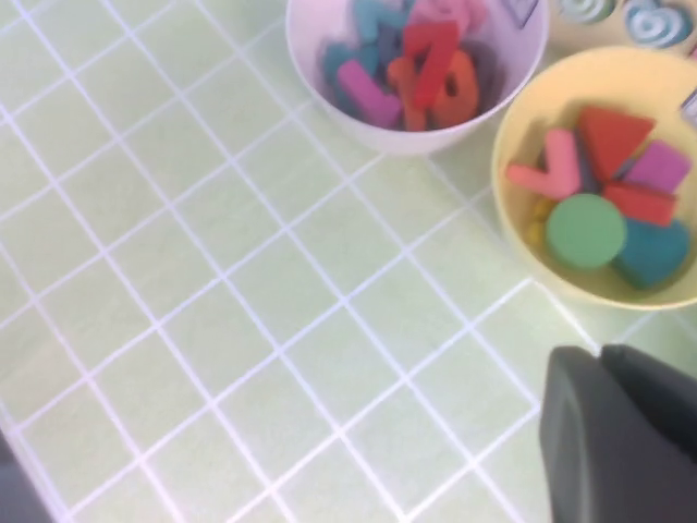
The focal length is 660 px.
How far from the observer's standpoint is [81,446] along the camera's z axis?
0.304m

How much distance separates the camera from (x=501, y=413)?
296 mm

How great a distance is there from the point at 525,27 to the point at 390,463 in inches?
8.44

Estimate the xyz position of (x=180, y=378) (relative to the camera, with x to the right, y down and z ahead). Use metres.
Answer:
(-0.075, 0.052, 0.310)

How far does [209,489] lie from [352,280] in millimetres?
115

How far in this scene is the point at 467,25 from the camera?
0.335 meters

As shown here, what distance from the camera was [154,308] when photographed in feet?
1.054

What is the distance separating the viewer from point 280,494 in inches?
11.50

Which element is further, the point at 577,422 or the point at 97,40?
the point at 97,40

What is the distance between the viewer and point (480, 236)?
0.321m

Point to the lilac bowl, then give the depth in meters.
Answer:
(328, 82), 0.338 meters

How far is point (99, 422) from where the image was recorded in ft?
1.007

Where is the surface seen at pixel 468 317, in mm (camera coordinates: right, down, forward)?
(61, 23, 310)

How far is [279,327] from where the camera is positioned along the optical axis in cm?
31.5

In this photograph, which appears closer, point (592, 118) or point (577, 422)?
point (577, 422)

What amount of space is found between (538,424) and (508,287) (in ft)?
0.210

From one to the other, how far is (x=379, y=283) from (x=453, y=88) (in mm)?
104
